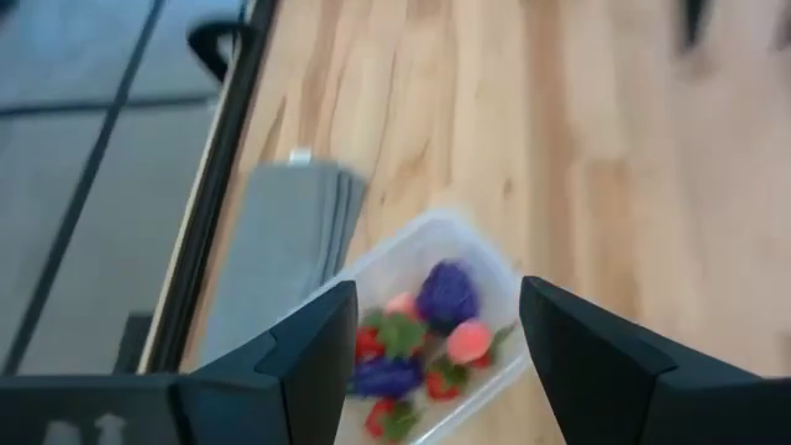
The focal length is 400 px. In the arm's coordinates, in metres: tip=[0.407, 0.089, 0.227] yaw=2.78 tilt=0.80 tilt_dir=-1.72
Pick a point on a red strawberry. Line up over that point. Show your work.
Red strawberry: pixel (446, 376)
Where the gripper would land: (476, 368)
Gap right in the picture ≈ -0.022 m
Gap up in the picture ≈ -0.006 m
Picture right, in the arm's axes = (cos(yaw), sin(yaw)) = (cos(2.78), sin(2.78)) = (-0.935, 0.354)
Picture up, in the arm's axes = (-sin(yaw), cos(yaw)) = (-0.354, -0.935)
Move = gap right · picture right + gap up · picture up = -0.022 · (-0.935, 0.354) + (-0.006) · (-0.354, -0.935) = (0.023, -0.002) m
Goal = tip + move = (0.407, 0.089) + (0.023, -0.002) = (0.430, 0.087) m
Length of the move = √(0.023² + (-0.002)²) = 0.023 m
Lined up before moving (within 0.02 m)? 0.023 ≥ 0.02, so no
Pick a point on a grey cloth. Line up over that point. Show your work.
Grey cloth: pixel (303, 198)
Where the gripper would land: (476, 368)
Gap right in the picture ≈ -0.156 m
Gap up in the picture ≈ 0.163 m
Picture right, in the arm's axes = (cos(yaw), sin(yaw)) = (cos(2.78), sin(2.78)) = (-0.935, 0.354)
Picture up, in the arm's axes = (-sin(yaw), cos(yaw)) = (-0.354, -0.935)
Move = gap right · picture right + gap up · picture up = -0.156 · (-0.935, 0.354) + 0.163 · (-0.354, -0.935) = (0.088, -0.208) m
Goal = tip + move = (0.407, 0.089) + (0.088, -0.208) = (0.495, -0.119) m
Length of the move = √(0.088² + (-0.208)²) = 0.226 m
Lined up before moving (within 0.02 m)? 0.226 ≥ 0.02, so no
